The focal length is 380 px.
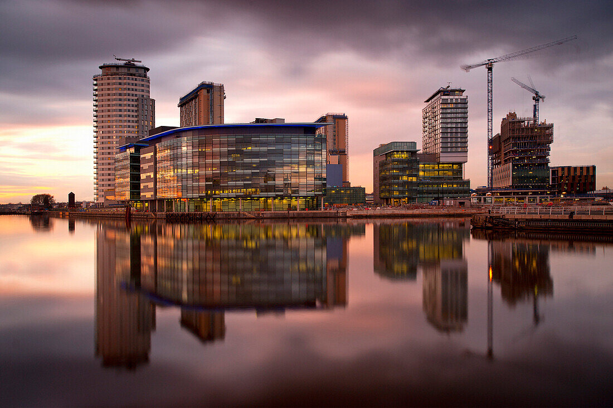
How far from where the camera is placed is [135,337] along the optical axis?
11938mm

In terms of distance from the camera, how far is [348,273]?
22.1 meters

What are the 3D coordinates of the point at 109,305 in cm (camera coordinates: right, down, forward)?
(-818, 420, 1582)

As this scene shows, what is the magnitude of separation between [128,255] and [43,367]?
2232 cm

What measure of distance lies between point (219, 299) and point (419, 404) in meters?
10.4

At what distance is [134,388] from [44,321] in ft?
25.3

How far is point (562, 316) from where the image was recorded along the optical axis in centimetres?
1365

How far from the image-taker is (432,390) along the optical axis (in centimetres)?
809

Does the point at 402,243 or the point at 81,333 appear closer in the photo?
the point at 81,333

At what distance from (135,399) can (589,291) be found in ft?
62.8

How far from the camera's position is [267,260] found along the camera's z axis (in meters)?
26.6

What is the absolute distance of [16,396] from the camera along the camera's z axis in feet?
27.0

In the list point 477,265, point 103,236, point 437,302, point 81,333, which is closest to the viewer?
point 81,333

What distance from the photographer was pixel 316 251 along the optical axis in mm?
31594

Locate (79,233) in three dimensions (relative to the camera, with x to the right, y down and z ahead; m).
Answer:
(-35.23, 4.54, 59.09)

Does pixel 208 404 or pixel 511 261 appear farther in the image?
pixel 511 261

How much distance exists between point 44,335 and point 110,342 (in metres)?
2.57

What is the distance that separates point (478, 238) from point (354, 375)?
3838 centimetres

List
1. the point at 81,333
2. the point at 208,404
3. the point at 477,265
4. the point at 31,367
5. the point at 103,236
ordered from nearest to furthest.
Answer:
1. the point at 208,404
2. the point at 31,367
3. the point at 81,333
4. the point at 477,265
5. the point at 103,236

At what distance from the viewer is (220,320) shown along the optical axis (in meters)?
13.3

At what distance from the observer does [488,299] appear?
15805 millimetres

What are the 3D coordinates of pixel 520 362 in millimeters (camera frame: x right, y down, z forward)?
(5370, 3984, 9570)

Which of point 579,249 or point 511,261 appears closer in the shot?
point 511,261
